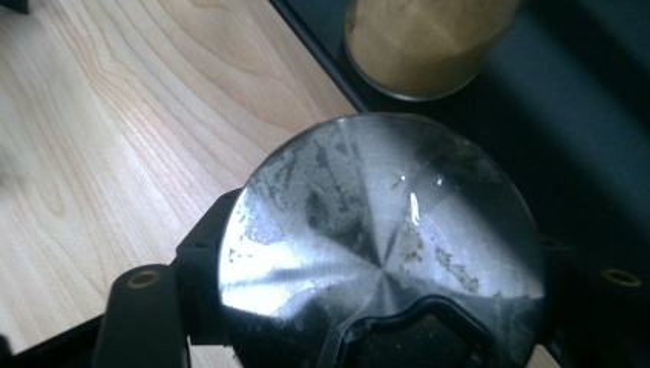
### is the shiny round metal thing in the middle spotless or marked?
it's marked, with dull patches and spots on its surface.

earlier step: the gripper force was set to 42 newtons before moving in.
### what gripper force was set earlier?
42 newtons

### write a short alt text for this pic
a wrist camera view of a shiny round metal disc above a pale wood-grain surface and a dark area, with a tan container at the top.

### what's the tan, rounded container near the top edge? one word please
jar

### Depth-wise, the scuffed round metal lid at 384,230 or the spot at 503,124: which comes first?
scuffed round metal lid at 384,230

